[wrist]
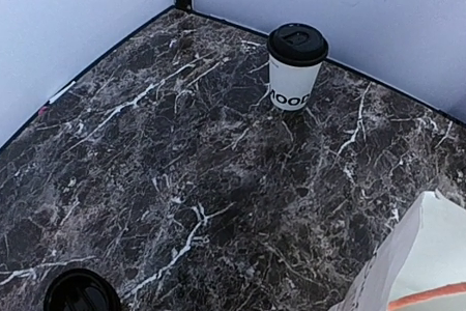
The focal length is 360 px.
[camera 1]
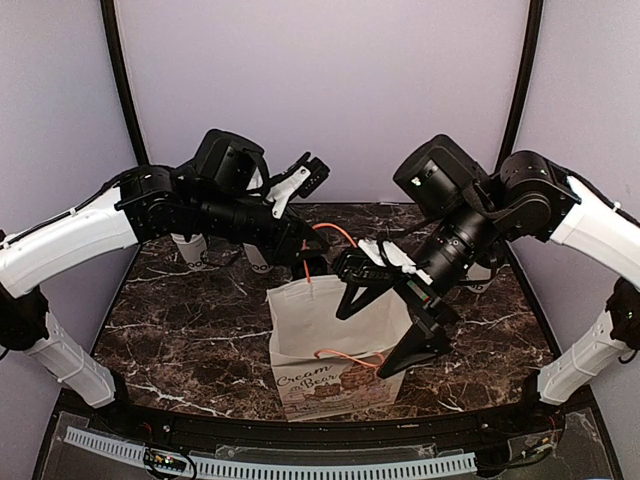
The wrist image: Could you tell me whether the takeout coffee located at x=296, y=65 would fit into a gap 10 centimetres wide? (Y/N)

Y

